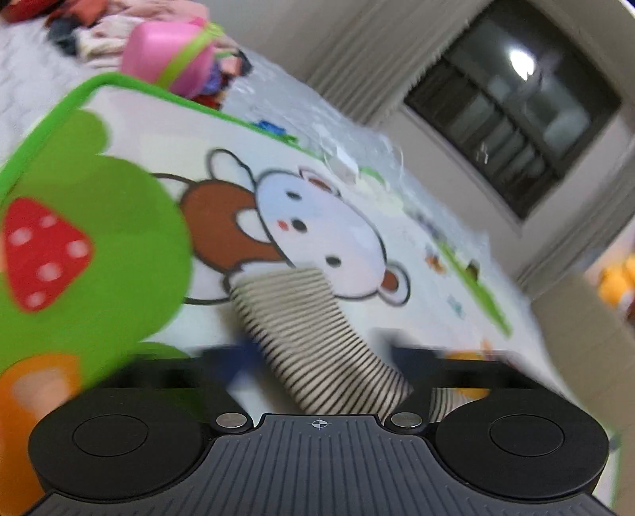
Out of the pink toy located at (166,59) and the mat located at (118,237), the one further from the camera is the pink toy.
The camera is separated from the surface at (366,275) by 11.4 in.
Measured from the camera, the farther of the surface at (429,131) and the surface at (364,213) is the surface at (429,131).
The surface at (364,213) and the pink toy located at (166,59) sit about 12.5 in from each other.
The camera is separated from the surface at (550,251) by 64.3 in.
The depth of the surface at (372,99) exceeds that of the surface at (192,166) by 61.6 in.
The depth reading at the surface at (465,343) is 13.6 in.
